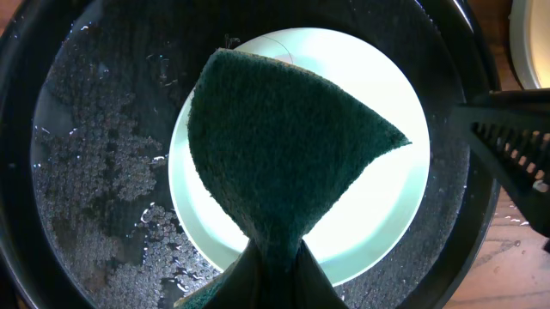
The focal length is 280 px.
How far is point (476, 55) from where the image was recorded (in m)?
0.212

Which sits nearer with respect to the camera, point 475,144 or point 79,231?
point 475,144

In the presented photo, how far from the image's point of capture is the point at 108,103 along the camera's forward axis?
177mm

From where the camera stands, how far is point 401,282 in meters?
0.245

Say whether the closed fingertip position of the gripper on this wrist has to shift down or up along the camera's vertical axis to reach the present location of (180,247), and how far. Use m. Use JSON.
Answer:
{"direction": "down", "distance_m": 0.034}

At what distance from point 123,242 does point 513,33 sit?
34.0 centimetres

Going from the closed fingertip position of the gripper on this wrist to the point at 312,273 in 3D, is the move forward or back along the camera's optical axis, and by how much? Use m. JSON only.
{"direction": "back", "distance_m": 0.027}

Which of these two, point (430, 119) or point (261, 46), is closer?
point (261, 46)

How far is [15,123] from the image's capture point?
0.162 m

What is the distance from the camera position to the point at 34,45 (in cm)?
15.6

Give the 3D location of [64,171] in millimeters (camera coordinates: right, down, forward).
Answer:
(-137, 11, 178)

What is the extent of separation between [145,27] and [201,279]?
17.9cm

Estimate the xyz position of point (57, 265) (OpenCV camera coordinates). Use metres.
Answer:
(-0.148, 0.075, 0.186)

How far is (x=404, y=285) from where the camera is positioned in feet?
0.809

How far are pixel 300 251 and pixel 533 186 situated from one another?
13.0 cm

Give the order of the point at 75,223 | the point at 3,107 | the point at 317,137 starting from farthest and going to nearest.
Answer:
1. the point at 75,223
2. the point at 3,107
3. the point at 317,137

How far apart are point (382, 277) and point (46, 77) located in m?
0.287

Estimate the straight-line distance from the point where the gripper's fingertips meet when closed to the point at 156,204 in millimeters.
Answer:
129

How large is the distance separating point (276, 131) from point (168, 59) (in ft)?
0.433

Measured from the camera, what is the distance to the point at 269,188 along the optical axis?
0.262 feet

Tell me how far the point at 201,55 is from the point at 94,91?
2.78 inches

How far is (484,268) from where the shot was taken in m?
0.270

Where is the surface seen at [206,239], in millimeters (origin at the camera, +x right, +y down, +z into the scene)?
(-51, 61, 201)

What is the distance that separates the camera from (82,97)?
17.3 cm

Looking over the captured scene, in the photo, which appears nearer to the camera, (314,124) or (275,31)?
(314,124)

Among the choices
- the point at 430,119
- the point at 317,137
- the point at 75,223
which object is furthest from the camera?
the point at 430,119

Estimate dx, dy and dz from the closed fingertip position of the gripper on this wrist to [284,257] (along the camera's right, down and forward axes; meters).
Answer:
(0.003, -0.005, -0.018)
